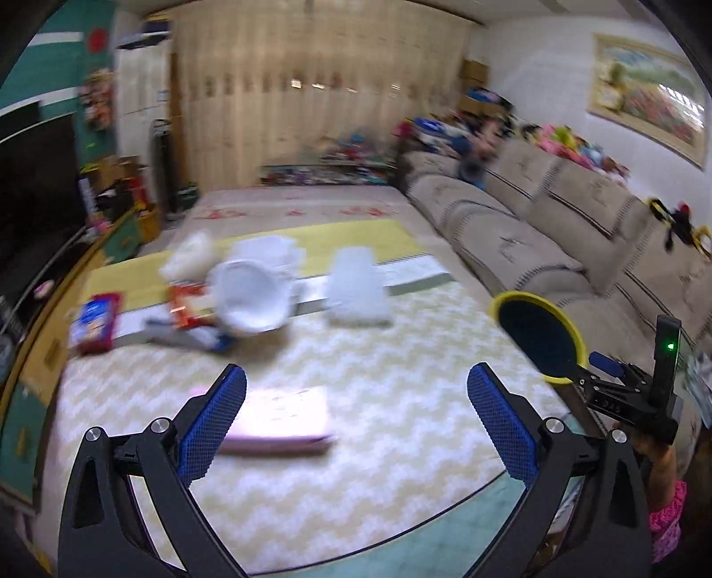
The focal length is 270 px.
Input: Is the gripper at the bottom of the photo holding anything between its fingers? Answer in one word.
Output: No
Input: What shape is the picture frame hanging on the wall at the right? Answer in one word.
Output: Rectangular
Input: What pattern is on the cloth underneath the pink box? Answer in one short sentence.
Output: It has a beige and white zigzag pattern.
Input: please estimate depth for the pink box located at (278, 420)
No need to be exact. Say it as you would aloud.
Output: twenty centimetres
